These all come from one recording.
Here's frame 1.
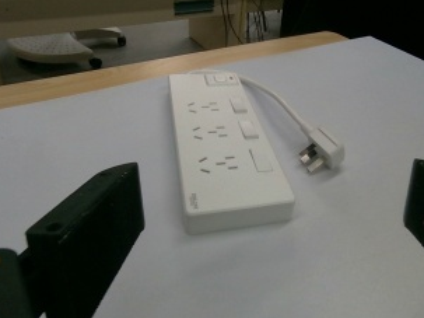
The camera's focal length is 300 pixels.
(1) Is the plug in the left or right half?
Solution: right
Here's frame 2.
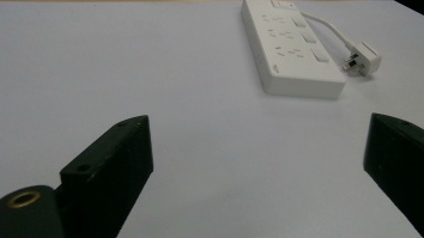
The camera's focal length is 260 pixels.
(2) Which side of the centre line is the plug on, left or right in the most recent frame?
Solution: right
